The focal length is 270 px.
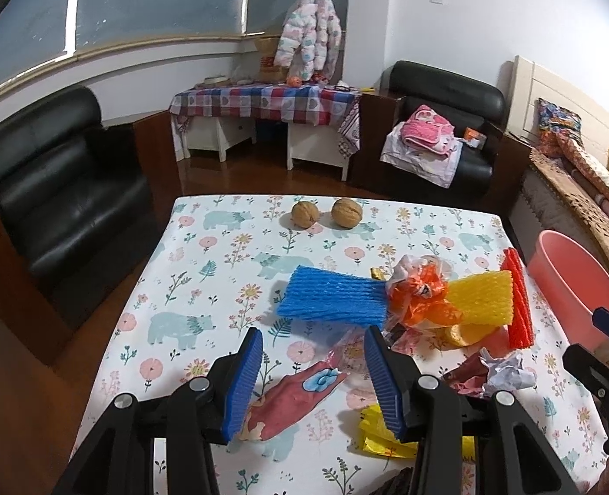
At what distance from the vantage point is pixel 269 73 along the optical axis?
1.50 meters

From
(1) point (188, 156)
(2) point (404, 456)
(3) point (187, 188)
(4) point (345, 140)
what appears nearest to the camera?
(2) point (404, 456)

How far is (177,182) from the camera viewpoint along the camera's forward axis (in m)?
1.01

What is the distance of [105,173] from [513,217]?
1970 millimetres

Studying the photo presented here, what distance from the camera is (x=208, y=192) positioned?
1451 millimetres

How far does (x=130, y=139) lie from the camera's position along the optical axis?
74.5cm

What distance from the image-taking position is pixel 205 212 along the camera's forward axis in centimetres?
35.7

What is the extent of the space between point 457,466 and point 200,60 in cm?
230.9

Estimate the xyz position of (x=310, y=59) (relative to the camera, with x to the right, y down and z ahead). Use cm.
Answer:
(2.1, -114.3, 133.3)

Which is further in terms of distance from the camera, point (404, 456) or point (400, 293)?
point (400, 293)

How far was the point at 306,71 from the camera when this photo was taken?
1374mm

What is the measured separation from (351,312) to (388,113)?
48.94 inches

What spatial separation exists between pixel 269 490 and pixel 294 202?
0.34m

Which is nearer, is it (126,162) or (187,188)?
(126,162)

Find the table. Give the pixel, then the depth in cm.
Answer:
(213, 284), 26.1 cm

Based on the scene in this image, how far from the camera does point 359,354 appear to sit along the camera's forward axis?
19.0cm

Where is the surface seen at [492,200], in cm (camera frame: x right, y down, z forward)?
(96.9, -26.3, 112.6)

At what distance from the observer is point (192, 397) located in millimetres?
66
